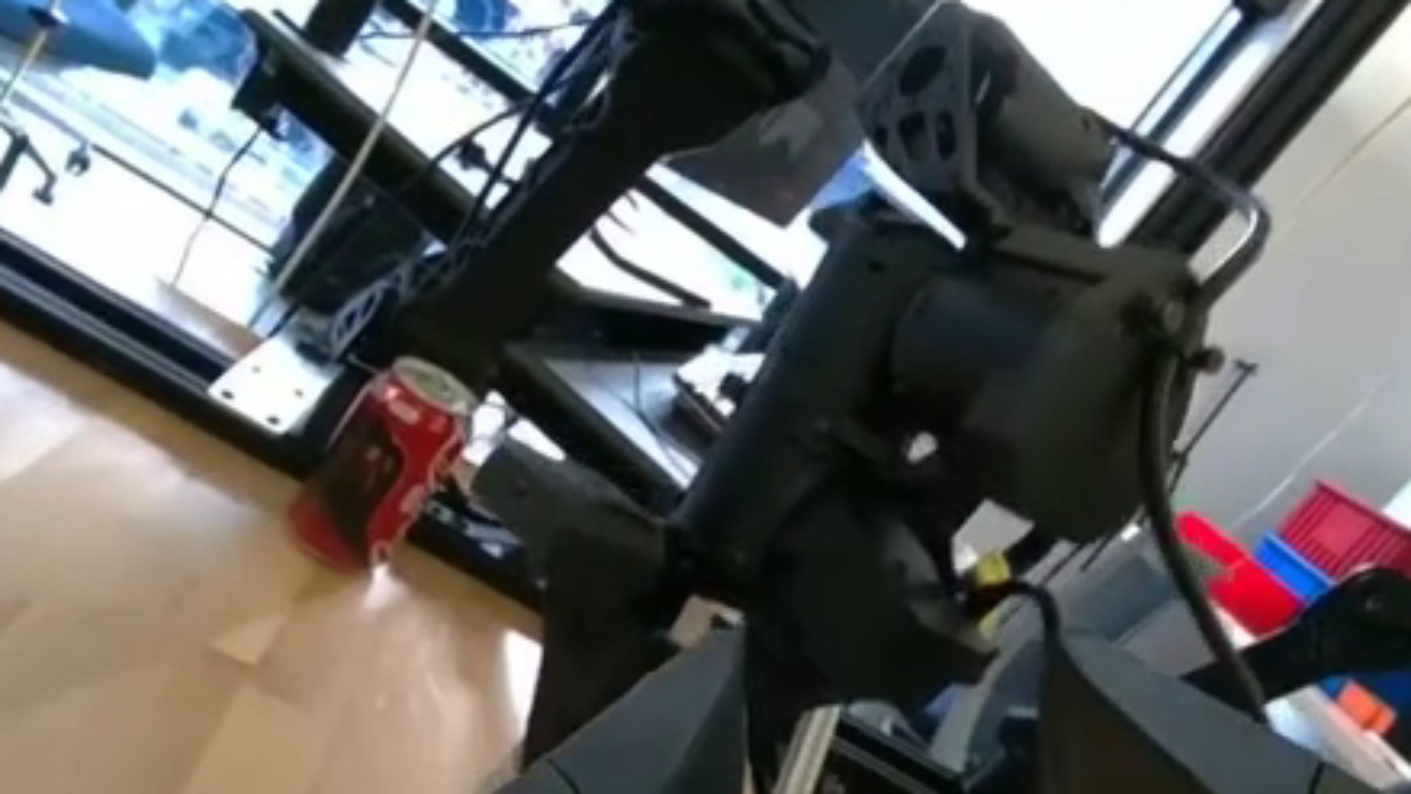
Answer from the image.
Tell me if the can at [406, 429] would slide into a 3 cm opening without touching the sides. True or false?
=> False.
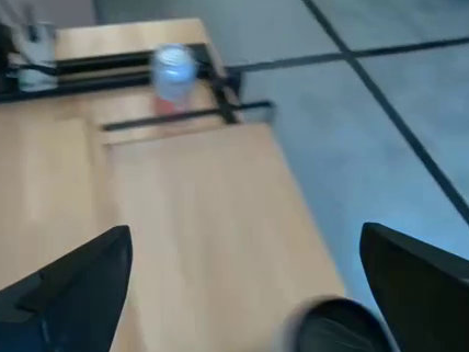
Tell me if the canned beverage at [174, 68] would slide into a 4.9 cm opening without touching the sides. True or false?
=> False.
